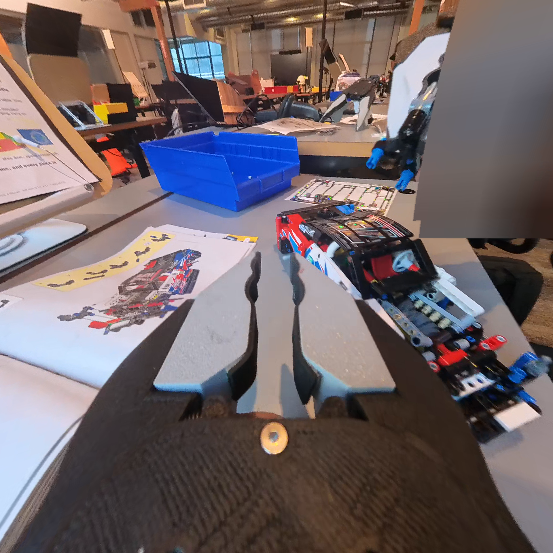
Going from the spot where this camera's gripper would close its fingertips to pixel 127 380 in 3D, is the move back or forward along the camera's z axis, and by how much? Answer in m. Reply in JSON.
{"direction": "back", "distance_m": 0.087}

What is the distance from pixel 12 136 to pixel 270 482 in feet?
1.654

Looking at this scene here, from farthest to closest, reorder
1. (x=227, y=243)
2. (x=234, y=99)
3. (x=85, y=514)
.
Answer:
(x=234, y=99) → (x=227, y=243) → (x=85, y=514)

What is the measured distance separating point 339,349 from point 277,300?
183 mm

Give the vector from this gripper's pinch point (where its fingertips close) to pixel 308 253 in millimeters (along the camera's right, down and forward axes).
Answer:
(36, -10, 101)

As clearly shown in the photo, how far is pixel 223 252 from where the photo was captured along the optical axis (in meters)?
0.337

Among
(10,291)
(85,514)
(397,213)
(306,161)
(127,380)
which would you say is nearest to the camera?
(85,514)

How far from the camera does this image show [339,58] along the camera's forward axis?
8.819ft

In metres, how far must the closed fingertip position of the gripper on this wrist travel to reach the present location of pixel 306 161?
0.565

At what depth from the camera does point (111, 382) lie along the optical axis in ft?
0.212

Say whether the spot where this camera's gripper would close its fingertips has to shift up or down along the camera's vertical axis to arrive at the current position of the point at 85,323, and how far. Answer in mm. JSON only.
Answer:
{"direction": "down", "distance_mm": 54}

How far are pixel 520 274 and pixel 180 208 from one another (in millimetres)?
907

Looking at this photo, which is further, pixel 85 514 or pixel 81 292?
pixel 81 292

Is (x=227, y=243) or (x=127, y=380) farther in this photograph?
(x=227, y=243)

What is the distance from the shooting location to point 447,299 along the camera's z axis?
0.225 m

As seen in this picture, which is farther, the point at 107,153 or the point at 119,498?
the point at 107,153

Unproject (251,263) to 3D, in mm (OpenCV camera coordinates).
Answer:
(-13, -7, 119)

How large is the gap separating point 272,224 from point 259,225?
22 mm

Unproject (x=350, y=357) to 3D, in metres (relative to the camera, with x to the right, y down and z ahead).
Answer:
(0.023, 0.025, 0.072)

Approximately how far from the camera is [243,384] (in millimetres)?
74

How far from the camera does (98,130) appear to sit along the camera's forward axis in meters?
1.431

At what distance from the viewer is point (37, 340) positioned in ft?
0.609

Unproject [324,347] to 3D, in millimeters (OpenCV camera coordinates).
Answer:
(15, 23, 75)

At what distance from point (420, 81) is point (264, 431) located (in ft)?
0.511

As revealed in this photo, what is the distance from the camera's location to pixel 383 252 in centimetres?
20.8

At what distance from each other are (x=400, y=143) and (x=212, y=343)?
0.112 m

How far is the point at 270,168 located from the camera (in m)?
0.572
